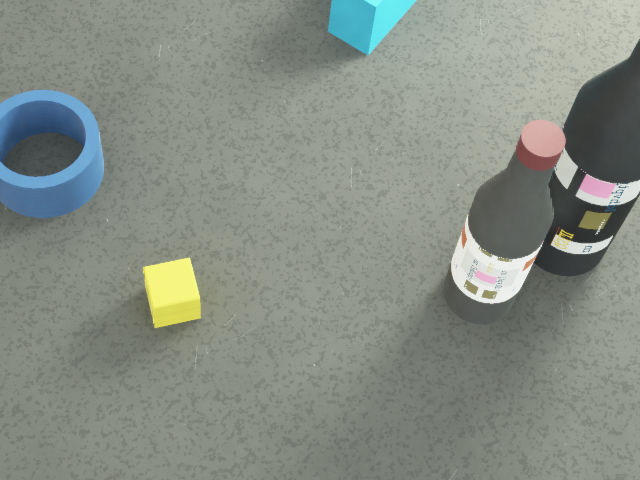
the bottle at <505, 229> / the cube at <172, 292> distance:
266 mm
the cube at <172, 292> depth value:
937 mm
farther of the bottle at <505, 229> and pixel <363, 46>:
pixel <363, 46>
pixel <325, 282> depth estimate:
993 mm
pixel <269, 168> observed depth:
1044 mm
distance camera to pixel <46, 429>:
914 mm
